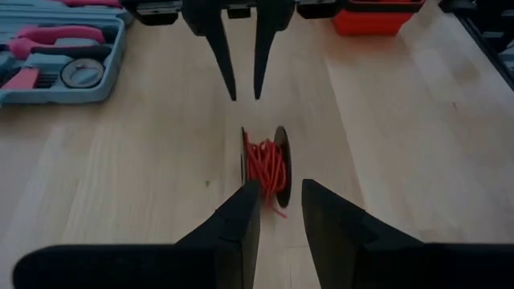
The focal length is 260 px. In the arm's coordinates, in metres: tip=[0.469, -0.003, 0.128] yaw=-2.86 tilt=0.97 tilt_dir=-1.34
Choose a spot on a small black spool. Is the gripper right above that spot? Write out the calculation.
Small black spool: at (283, 193)
Going straight down, the gripper lands at: (261, 259)
Error right in the picture ≈ 0.017 m
Error up in the picture ≈ 0.048 m
Picture right, in the arm's axes = (cos(yaw), sin(yaw)) = (cos(-2.86), sin(-2.86)) = (-0.961, -0.278)
Picture up, in the arm's axes = (-sin(yaw), cos(yaw)) = (0.278, -0.961)
Move = error right × picture right + error up × picture up = 0.017 × (-0.961, -0.278) + 0.048 × (0.278, -0.961) = (-0.003, -0.051) m
Goal = tip + move = (0.469, -0.003) + (-0.003, -0.051) = (0.466, -0.054) m
Length of the move = √((-0.003)² + (-0.051)²) = 0.051 m
Lined up (within 0.02 m)? 0.051 ≥ 0.02, so no
